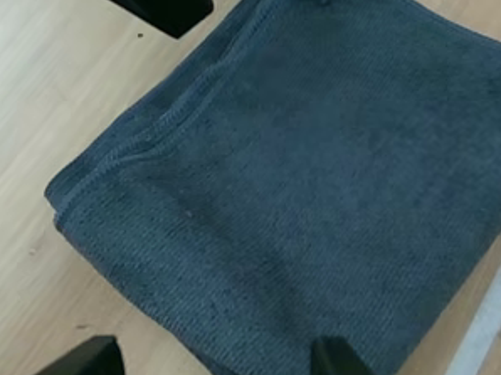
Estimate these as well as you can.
More than 6 inches wide: is that true of the towel? Answer in JSON.
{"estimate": true}
From the camera, how far is the towel? Answer in inches. Answer in JSON.
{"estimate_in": 12.4}
